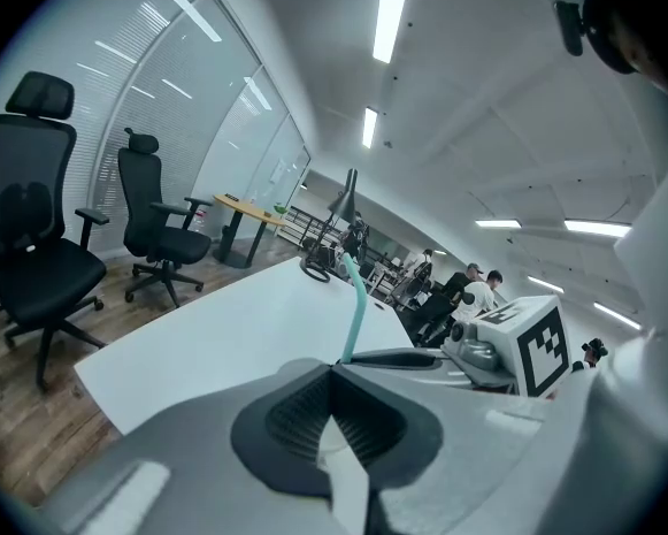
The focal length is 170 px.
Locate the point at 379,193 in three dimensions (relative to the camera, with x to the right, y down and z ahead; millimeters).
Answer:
(1151, -1848, 4139)

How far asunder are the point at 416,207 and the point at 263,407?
4.803 m

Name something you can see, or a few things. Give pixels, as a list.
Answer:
- straw [356,313]

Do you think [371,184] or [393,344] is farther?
[371,184]

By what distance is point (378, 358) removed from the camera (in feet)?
0.478

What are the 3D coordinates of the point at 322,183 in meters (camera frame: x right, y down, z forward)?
(-0.292, -2.236, 4.387)

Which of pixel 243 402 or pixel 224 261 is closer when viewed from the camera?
pixel 243 402

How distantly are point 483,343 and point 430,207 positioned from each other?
478.6 centimetres

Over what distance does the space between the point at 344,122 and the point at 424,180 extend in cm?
229.6

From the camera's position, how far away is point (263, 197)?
305.2 cm

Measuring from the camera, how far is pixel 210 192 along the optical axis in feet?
5.874

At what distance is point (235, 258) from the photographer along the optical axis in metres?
2.190

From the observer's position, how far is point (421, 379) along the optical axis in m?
0.101

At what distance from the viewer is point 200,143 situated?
1.283 meters

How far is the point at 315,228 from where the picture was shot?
15.173 ft

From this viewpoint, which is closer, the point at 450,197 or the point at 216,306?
the point at 216,306

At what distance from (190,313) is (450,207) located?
5106 millimetres

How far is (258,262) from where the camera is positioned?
250.6cm
